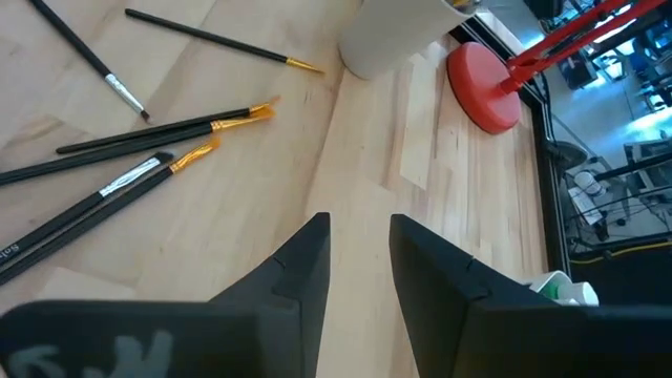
After flipping this image so top swaps with bottom, is the gold ferrule @ 208,147 on the right or left?
=> Left.
If you cropped rows off the top of the photo one at a time, which of the gold ferrule @ 208,147 or the silver ferrule @ 120,88 would disappear first?
=> The silver ferrule.
